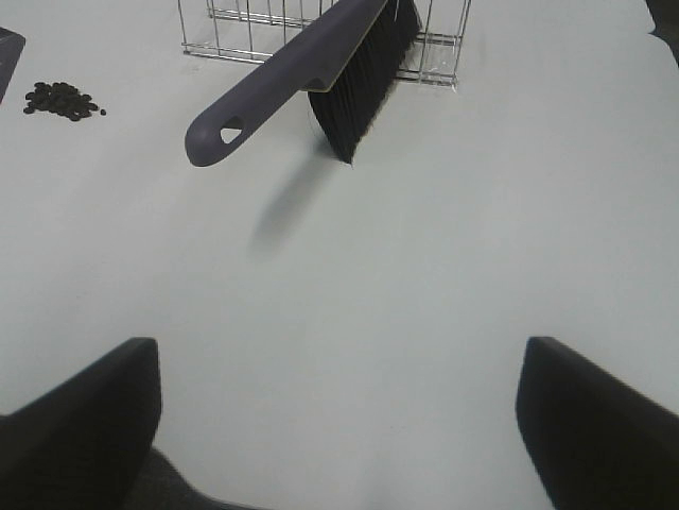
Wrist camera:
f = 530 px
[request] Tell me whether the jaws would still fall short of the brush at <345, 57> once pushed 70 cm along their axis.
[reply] No.
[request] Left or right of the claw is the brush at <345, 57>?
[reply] right
